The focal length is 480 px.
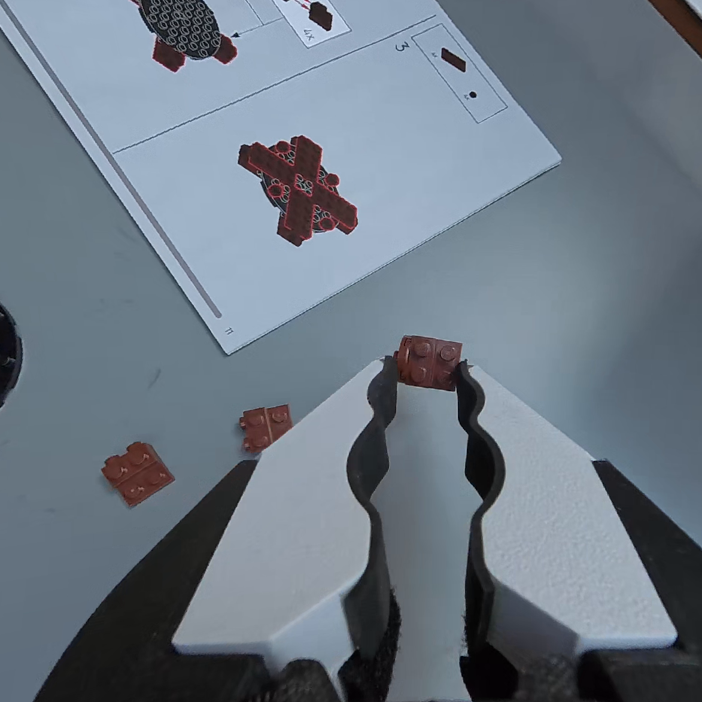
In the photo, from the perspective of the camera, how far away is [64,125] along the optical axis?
0.753 feet

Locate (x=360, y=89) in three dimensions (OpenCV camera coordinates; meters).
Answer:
(0.008, -0.117, 0.239)

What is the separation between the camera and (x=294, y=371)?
0.645 ft

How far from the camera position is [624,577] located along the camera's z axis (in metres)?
0.062

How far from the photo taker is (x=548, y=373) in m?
0.196

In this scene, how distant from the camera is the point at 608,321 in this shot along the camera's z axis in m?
0.204

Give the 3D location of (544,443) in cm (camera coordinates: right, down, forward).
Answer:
(4.0, 1.9, 9.2)

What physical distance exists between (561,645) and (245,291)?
0.176 m

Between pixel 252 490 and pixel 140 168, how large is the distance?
177 millimetres

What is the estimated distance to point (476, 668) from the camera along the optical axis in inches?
6.24

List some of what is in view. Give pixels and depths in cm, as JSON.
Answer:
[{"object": "open instruction booklet", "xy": [258, 82], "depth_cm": 23.9}]

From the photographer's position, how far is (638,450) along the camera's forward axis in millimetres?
185

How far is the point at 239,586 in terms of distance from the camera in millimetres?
71
